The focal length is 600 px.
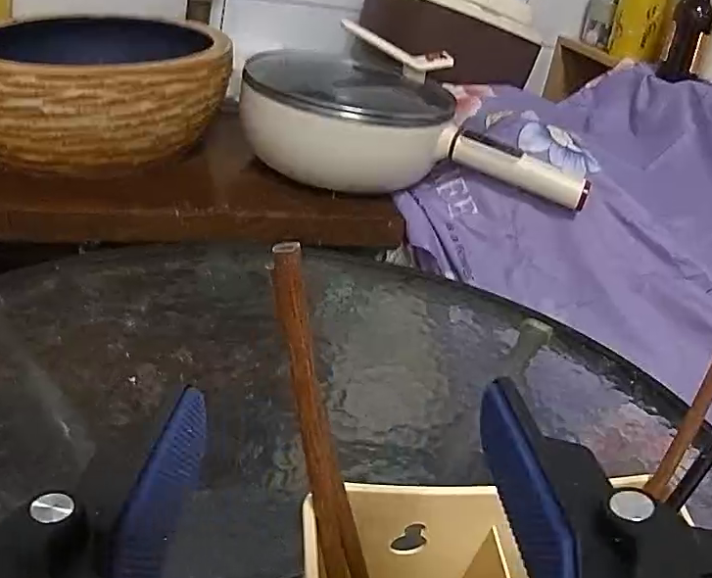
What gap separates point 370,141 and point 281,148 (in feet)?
0.359

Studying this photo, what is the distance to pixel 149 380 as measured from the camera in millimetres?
427

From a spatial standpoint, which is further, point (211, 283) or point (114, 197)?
point (114, 197)

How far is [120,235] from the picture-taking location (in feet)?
2.046

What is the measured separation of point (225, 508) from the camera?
1.144ft

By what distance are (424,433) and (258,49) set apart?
2.662 ft

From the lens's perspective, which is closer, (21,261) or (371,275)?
(371,275)

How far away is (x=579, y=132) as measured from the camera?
89.7 centimetres

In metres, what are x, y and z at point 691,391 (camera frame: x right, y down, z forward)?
(0.383, 0.124, 0.605)

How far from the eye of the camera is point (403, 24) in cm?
83.5

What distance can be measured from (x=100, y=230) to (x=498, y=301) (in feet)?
1.420

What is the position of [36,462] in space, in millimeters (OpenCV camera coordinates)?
(-204, 117, 339)

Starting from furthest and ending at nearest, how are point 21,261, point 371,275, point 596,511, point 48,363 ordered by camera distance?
point 21,261 > point 371,275 > point 48,363 > point 596,511

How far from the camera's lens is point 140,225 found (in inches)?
24.61

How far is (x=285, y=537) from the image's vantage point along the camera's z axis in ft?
1.116

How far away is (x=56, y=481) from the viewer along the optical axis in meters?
0.332

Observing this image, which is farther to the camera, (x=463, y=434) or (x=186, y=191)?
(x=186, y=191)

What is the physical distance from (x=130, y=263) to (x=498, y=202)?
449 millimetres

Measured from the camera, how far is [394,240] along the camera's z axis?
0.734m

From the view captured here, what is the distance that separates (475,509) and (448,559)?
0.098ft

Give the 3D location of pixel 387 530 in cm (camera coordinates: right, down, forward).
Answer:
(1.1, 8.6, 20.2)

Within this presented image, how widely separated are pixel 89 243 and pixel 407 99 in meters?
0.421

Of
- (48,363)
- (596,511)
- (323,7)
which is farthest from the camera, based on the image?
(323,7)
